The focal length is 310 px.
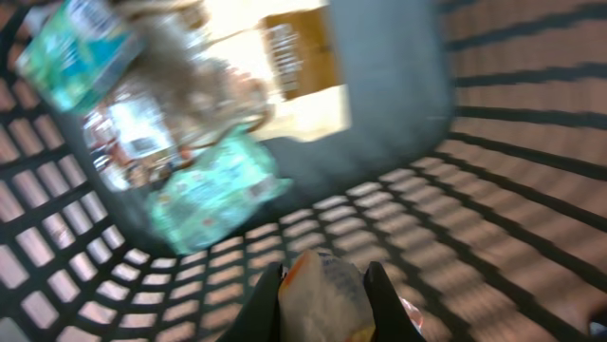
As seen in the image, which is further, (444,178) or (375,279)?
(444,178)

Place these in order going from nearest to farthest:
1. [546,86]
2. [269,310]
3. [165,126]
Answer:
[269,310]
[546,86]
[165,126]

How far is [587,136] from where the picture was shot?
0.659 feet

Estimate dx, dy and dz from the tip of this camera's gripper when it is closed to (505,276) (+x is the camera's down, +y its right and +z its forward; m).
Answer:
(0.025, 0.114, 0.075)

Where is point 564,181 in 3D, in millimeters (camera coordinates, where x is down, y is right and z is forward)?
(7, 177, 207)

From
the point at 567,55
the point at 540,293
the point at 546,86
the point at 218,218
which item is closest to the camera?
the point at 540,293

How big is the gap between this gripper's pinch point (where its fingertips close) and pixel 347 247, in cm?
15.0

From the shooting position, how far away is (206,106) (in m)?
0.264

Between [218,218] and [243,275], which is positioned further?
[218,218]

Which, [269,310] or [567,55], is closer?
[269,310]

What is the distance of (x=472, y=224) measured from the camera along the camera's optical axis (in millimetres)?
215

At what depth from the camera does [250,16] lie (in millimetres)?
253

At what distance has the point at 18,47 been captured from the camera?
0.227 meters

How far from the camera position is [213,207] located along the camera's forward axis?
0.287m

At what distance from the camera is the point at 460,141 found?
1.013ft

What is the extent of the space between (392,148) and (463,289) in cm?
17.9

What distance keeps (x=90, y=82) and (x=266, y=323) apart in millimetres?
240

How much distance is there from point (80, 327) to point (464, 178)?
31.4cm

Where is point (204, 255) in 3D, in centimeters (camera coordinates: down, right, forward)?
(8.0, -9.6, 29.5)

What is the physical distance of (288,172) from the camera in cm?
31.7

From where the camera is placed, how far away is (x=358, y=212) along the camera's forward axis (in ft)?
0.905

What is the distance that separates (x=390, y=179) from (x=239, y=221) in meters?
0.155

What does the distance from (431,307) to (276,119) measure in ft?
0.640

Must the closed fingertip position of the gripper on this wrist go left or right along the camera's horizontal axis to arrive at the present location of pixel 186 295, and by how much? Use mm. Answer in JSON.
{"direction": "left", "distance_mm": 95}

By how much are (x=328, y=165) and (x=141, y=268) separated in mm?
202

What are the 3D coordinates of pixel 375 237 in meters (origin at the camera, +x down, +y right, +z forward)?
(0.050, 0.055, 0.240)

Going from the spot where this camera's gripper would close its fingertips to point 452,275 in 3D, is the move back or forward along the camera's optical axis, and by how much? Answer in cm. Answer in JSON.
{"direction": "forward", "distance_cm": 8.9}
